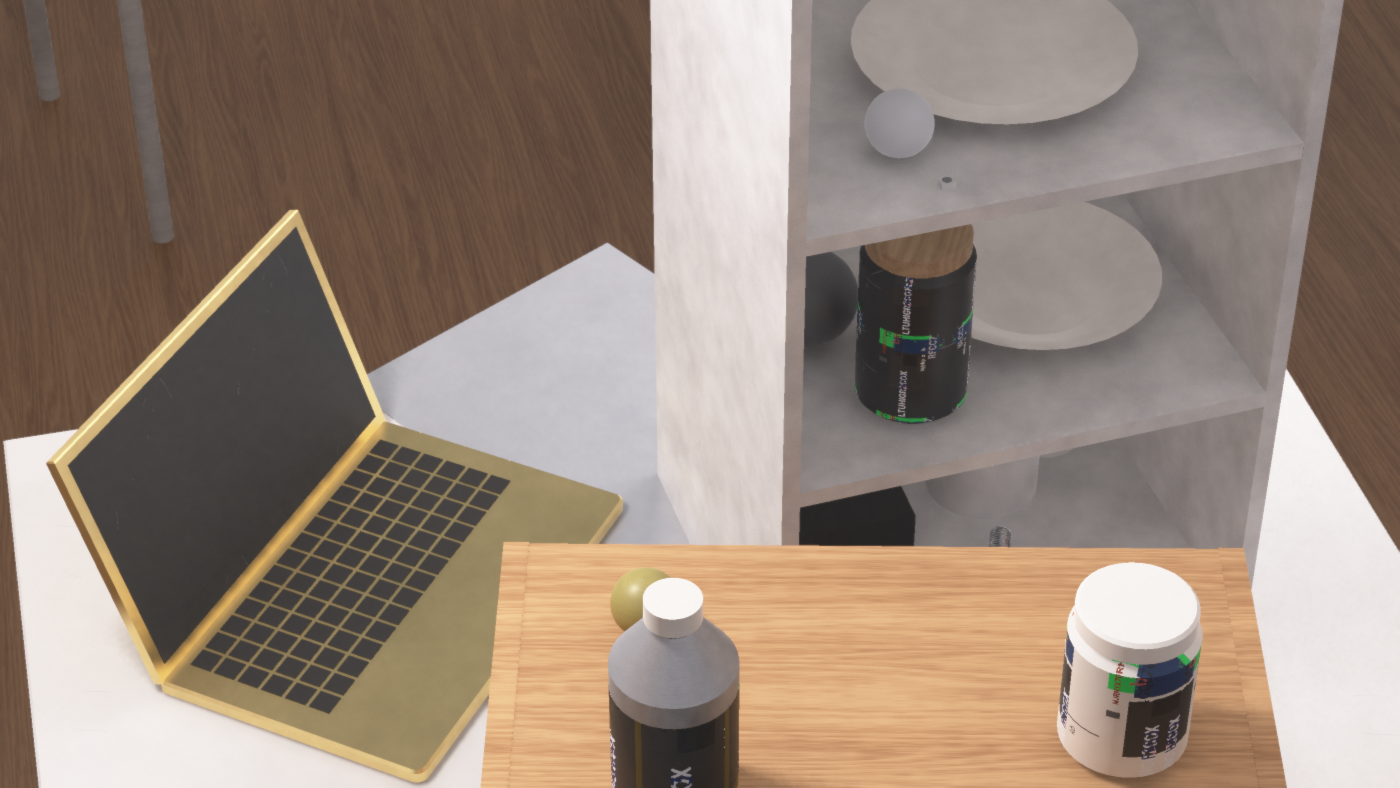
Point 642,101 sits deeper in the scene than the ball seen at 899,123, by 2.3 meters.
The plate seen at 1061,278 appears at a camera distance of 2.1 meters.
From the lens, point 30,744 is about 3.2 meters away.
